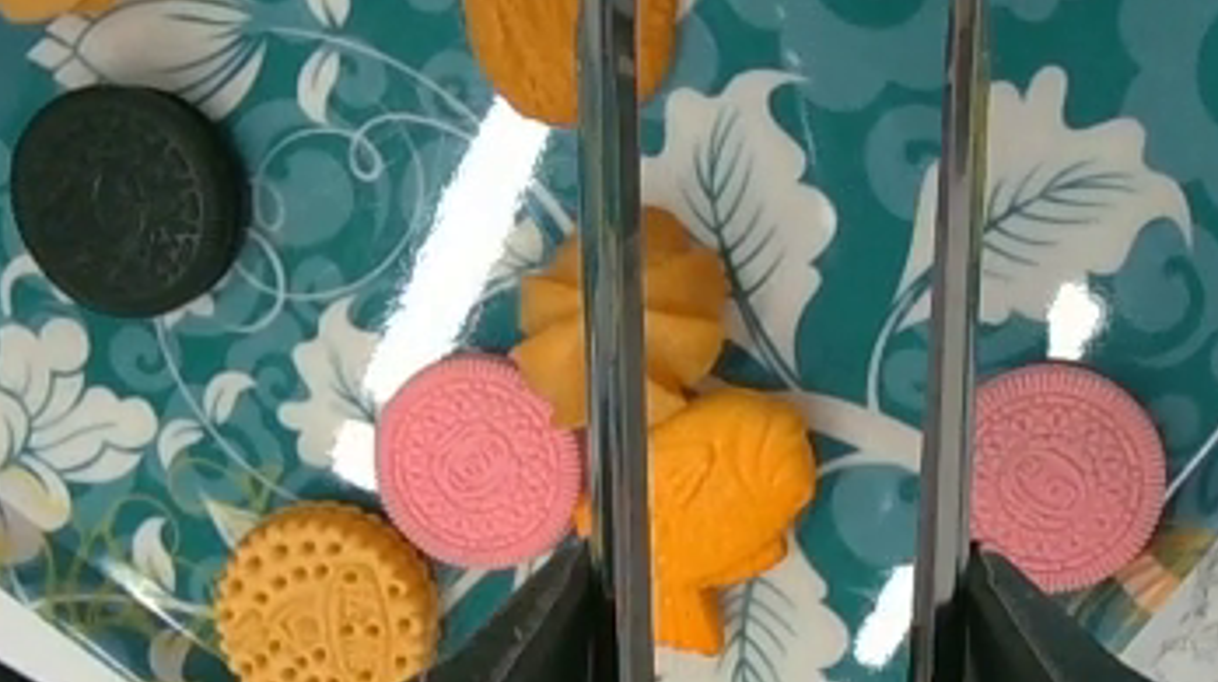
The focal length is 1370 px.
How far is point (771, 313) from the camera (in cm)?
26.7
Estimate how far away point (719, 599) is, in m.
0.280
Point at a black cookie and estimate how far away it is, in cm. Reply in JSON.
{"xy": [127, 194], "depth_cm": 26.5}
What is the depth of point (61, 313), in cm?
28.6
